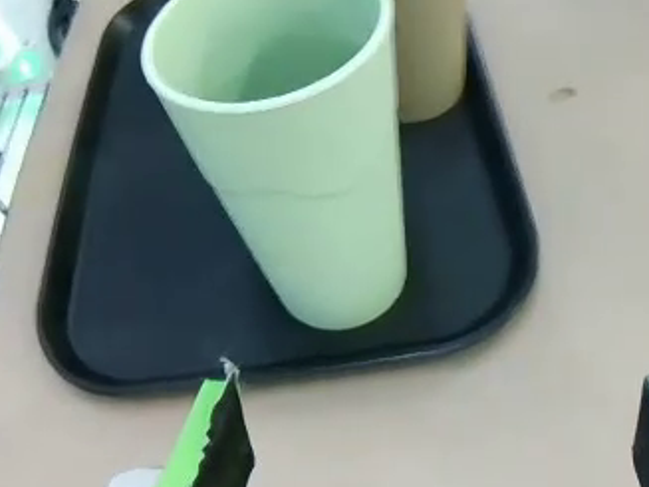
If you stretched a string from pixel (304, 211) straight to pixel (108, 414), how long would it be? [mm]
163 millimetres

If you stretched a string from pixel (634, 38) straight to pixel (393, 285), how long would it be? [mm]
247 millimetres

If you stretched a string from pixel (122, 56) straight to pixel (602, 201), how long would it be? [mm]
352 millimetres

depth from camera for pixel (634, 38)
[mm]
428 millimetres

